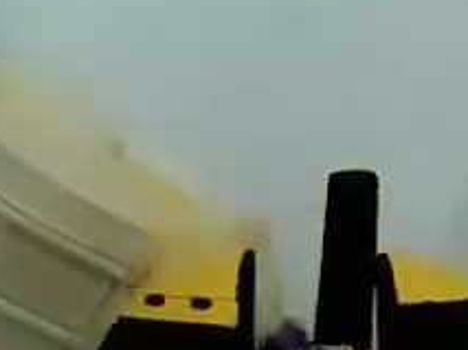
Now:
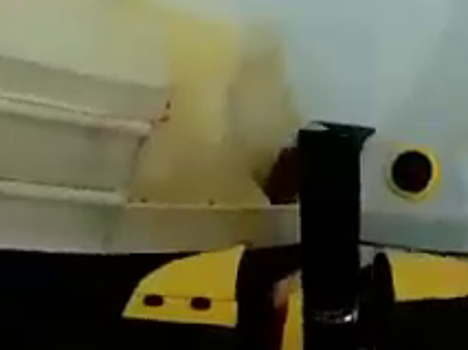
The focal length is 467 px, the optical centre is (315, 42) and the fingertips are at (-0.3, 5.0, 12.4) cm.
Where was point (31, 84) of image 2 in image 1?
[16, 185]
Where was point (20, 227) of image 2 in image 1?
out of view
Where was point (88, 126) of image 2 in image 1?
[61, 250]
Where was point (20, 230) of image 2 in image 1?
out of view
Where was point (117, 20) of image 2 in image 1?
[109, 171]
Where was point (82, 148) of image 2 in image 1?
[49, 270]
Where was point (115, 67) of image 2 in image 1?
[103, 200]
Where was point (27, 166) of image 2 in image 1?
out of view
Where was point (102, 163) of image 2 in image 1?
[65, 295]
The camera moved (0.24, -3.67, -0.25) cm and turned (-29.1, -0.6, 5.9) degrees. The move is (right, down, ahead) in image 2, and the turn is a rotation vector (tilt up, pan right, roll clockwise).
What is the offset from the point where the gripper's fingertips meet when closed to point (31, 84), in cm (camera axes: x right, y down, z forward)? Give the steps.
Same point in image 1: (16, 185)
Lens distortion: too large to triangulate
Estimated depth: about 20.4 cm
Right of the camera: about -14.3 cm
Down from the camera: about 2.1 cm
Offset = (right, down, depth) - fingertips = (-14.3, 2.1, 20.4) - (-0.3, 5.0, 12.4) = (-14.0, -2.9, 8.0) cm
Is that point where the fingertips would close? no
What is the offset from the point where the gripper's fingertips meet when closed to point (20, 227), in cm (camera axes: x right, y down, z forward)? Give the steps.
Same point in image 1: out of view, so can't triangulate
Estimated depth: about 23.3 cm
Right of the camera: about -18.5 cm
Down from the camera: about 11.6 cm
Offset = (right, down, depth) - fingertips = (-18.5, 11.6, 23.3) - (-0.3, 5.0, 12.4) = (-18.2, 6.6, 10.9) cm
Is that point where the fingertips would close? no
